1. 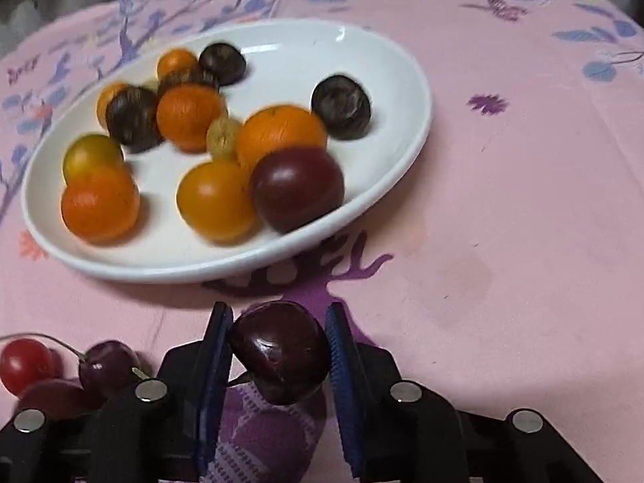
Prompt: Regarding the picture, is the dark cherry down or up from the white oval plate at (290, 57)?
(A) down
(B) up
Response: (A)

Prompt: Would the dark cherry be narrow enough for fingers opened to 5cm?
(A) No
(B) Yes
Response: (B)

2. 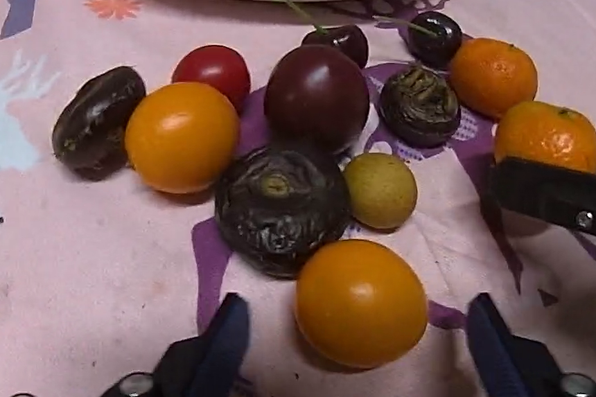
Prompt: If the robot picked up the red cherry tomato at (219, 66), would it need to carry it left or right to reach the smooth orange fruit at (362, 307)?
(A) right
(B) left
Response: (A)

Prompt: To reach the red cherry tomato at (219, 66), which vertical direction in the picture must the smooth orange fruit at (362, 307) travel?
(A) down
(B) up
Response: (B)

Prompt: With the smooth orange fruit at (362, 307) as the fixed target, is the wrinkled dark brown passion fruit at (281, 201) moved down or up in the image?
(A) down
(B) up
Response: (A)

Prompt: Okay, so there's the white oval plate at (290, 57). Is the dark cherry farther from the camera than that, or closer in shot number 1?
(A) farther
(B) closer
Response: (B)

